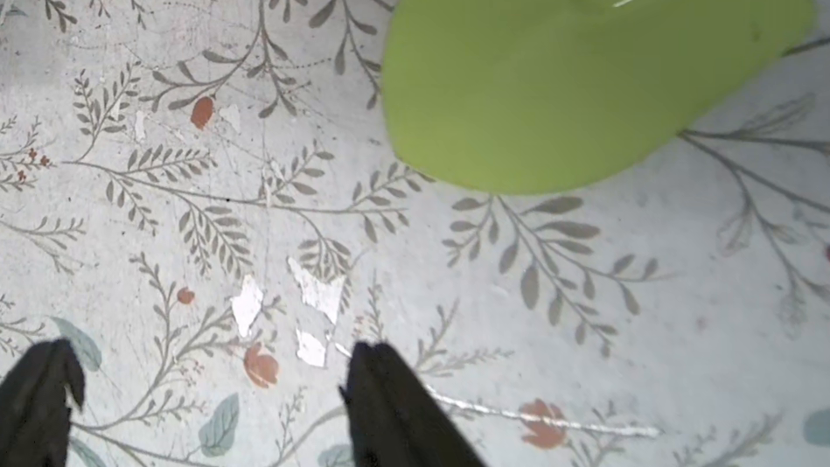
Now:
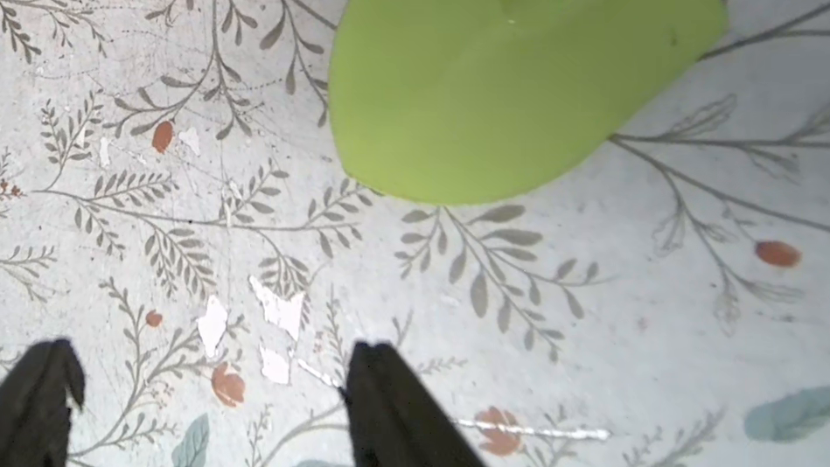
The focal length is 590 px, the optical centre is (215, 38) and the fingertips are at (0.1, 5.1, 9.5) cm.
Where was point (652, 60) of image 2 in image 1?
[731, 55]
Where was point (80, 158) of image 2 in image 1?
[114, 131]
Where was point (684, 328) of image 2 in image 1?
[746, 329]
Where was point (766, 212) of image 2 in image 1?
out of view
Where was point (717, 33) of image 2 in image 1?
[803, 30]
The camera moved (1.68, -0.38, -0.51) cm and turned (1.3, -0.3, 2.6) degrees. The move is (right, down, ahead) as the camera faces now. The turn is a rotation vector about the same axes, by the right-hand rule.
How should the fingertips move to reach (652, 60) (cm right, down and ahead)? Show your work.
Same point in image 1: (731, 55)
Lens distortion: small
Without the rotation = (731, 55) rotated by (-1.3, 0.3, -2.6) degrees = (737, 45)
Shift in x = 737 - 652 = 85 px
Pixels from centre = 737 - 215 = 522 px
Depth = (focal length * move right - pixels from centre * move ahead) / shift = (590 * 1.68 - 522 * (-0.51)) / 85 = (991.2 - (-266.22)) / 85 = 1257.42 / 85 = 14.8 cm
Right of the camera = (x - centre x) * depth / focal length = (652 - 215) * 14.8 / 590 = 11.0 cm
Down from the camera = (y - centre y) * depth / focal length = (60 - 38) * 14.8 / 590 = 0.6 cm
Offset = (right, down, depth) - fingertips = (11.0, 0.6, 14.8) - (0.1, 5.1, 9.5) = (10.9, -4.5, 5.3) cm
Would closing now pinch that exact spot? no
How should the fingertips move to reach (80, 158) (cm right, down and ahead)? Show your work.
Same point in image 1: (114, 131)
Lens distortion: small
Without the rotation = (114, 131) rotated by (-1.3, 0.3, -2.6) degrees = (121, 149)
Shift in x = 121 - 80 = 41 px
Pixels from centre = 121 - 215 = -94 px
Depth = (focal length * move right - pixels from centre * move ahead) / shift = (590 * 1.68 - (-94) * (-0.51)) / 41 = (991.2 - 47.94) / 41 = 943.26 / 41 = 23.0 cm
Right of the camera: about -5.2 cm
Down from the camera: about 4.4 cm
Offset = (right, down, depth) - fingertips = (-5.2, 4.4, 23.0) - (0.1, 5.1, 9.5) = (-5.3, -0.7, 13.5) cm
Would closing now pinch that exact spot? no
